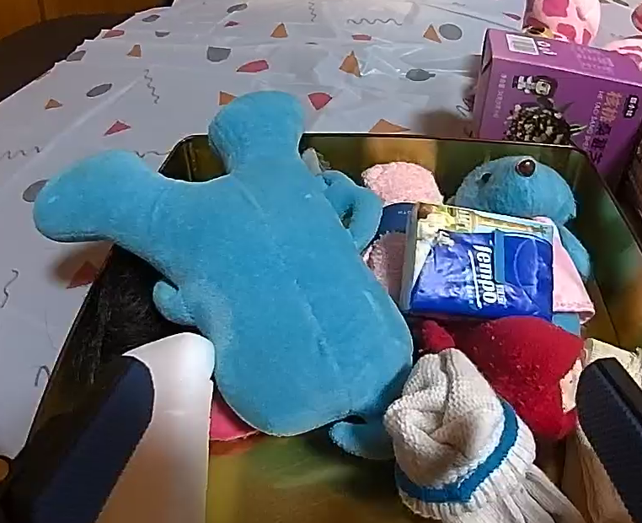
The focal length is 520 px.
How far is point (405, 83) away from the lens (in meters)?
0.49

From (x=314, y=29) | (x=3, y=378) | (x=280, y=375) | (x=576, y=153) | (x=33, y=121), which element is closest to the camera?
(x=280, y=375)

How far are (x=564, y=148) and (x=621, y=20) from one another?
52.2 centimetres

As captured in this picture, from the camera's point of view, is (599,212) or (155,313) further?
(599,212)

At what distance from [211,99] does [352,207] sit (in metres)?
0.28

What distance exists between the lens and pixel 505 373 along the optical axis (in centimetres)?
19.9

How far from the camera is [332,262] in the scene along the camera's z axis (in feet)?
0.71

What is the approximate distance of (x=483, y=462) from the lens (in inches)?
6.44

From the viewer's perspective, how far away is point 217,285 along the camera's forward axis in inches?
8.41

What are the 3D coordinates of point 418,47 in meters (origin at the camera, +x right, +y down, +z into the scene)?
(0.109, -0.243, 0.549)

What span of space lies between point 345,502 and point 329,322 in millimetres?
86

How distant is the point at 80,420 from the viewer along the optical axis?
8.4 cm

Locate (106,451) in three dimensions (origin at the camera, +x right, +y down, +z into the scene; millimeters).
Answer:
(-40, 36, 87)

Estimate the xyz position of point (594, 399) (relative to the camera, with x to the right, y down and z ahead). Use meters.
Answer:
(0.058, 0.031, 0.099)

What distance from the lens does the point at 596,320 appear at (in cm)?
27.1

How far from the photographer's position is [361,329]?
0.20 meters

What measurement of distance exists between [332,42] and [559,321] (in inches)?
16.70

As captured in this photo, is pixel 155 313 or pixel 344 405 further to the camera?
pixel 155 313

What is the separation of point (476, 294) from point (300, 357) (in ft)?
0.29

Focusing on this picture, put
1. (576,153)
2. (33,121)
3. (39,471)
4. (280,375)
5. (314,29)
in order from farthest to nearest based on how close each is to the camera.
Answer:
(314,29), (33,121), (576,153), (280,375), (39,471)

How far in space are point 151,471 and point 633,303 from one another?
24.9cm

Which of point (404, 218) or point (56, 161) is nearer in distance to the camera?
point (404, 218)

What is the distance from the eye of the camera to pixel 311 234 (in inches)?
8.77
